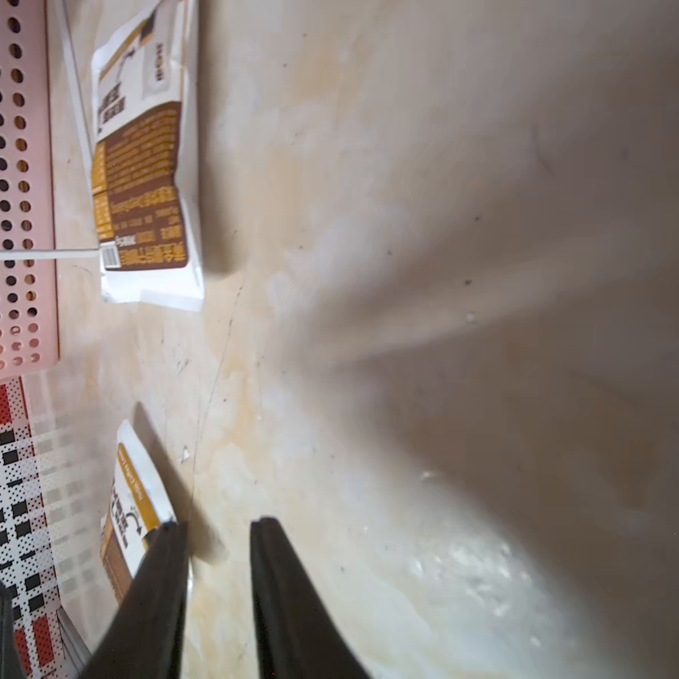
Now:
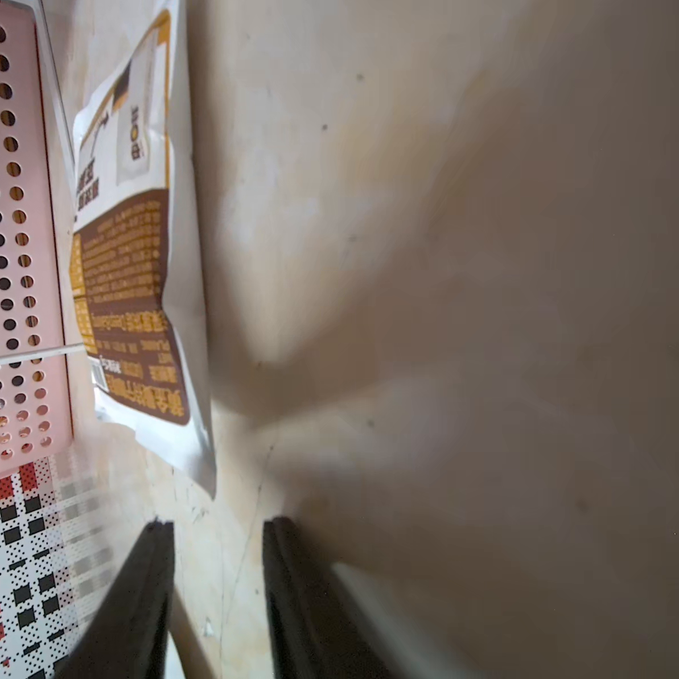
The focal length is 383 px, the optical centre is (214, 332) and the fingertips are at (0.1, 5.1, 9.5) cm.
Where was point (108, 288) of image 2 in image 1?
[130, 178]
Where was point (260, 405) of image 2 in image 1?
[233, 261]
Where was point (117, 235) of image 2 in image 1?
[140, 136]
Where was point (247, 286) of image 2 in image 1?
[229, 177]
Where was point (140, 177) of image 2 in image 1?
[162, 93]
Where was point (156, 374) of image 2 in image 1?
[166, 233]
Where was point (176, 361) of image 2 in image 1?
[182, 221]
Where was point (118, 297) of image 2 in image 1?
[138, 183]
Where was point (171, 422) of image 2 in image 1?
[174, 268]
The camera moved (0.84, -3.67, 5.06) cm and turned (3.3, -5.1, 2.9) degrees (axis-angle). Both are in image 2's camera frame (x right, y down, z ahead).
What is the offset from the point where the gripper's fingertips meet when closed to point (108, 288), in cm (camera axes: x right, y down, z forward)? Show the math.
In image 1: (130, 178)
Lens distortion: small, but non-square pixels can throw off triangulation
Depth by eye ≈ 11.6 cm
Right of the camera = (x − centre x) × depth ÷ focal length = (108 − 214) × 11.6 ÷ 383 = -3.2 cm
Down from the camera = (y − centre y) × depth ÷ focal length = (288 − 332) × 11.6 ÷ 383 = -1.3 cm
From the fingertips = (right, down, depth) − fingertips = (-3.2, -1.3, 11.6) − (0.1, 5.1, 9.5) = (-3.3, -6.4, 2.1) cm
Would closing now pinch that exact spot? no
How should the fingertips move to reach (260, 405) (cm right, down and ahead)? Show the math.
In image 1: (233, 261)
Lens distortion: small, but non-square pixels can throw off triangulation
Depth by eye ≈ 10.3 cm
Right of the camera ≈ 1.3 cm
Down from the camera ≈ 1.8 cm
From the fingertips = (right, down, depth) − fingertips = (1.3, 1.8, 10.3) − (0.1, 5.1, 9.5) = (1.2, -3.3, 0.8) cm
Would closing now pinch that exact spot? no
